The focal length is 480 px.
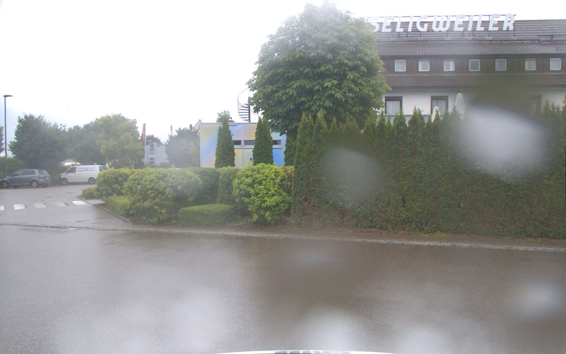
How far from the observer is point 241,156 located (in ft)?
94.5

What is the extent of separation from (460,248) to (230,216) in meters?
6.61

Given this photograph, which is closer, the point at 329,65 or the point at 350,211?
the point at 350,211

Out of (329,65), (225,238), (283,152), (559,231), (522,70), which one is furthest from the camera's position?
(522,70)

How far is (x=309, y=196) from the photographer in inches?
507

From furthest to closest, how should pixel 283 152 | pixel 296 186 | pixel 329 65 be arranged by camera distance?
pixel 283 152
pixel 329 65
pixel 296 186

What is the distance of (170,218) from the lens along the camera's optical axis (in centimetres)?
1479

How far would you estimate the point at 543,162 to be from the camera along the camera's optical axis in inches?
428

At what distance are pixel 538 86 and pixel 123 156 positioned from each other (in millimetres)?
27228

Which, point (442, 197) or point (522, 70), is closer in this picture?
point (442, 197)

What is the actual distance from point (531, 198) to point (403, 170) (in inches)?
117

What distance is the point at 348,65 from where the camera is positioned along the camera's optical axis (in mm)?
16653

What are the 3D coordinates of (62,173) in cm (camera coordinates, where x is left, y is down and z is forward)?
(2616, -8, 5524)

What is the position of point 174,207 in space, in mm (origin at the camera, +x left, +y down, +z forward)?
(3569, 995, 15092)

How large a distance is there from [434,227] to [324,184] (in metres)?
2.99

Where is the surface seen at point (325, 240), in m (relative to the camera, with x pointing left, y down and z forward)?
(-1.02, 1.70, 12.79)

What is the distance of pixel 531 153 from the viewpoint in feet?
36.0

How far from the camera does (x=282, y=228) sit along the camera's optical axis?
43.7ft

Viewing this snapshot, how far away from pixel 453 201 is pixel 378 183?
1.89m

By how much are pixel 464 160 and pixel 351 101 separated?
581 centimetres

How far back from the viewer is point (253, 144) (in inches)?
1189

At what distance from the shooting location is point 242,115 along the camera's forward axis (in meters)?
39.1

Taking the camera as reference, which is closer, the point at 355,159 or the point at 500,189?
the point at 500,189
